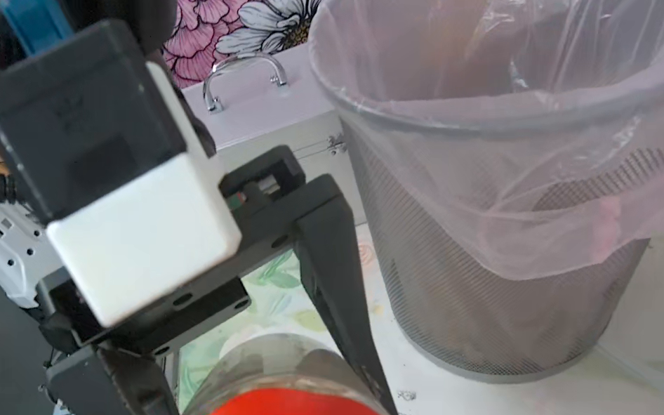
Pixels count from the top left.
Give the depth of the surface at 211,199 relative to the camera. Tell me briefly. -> Around 8.8 cm.
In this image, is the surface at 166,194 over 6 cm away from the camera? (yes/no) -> yes
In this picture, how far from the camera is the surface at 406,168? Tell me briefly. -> Its depth is about 28.0 cm.
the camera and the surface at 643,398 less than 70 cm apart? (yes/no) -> yes
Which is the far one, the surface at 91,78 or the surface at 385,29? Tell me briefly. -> My answer is the surface at 385,29.
